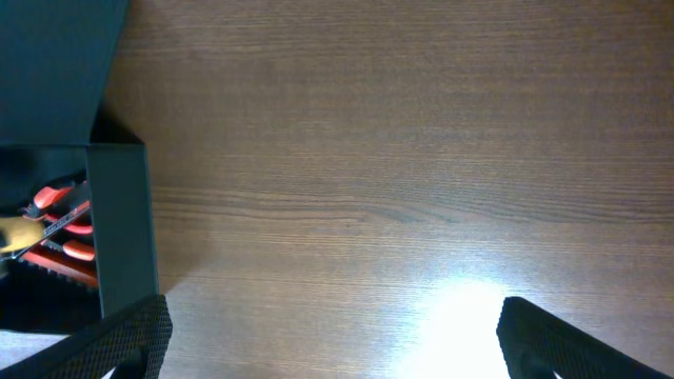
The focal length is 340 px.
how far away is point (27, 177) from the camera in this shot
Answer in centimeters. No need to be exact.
39 centimeters
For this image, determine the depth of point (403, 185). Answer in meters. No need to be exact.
0.36 meters
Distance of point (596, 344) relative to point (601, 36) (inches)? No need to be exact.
15 inches
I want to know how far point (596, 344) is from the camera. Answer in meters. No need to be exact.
0.07 meters
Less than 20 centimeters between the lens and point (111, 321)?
Yes
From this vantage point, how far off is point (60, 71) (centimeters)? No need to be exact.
32 centimeters
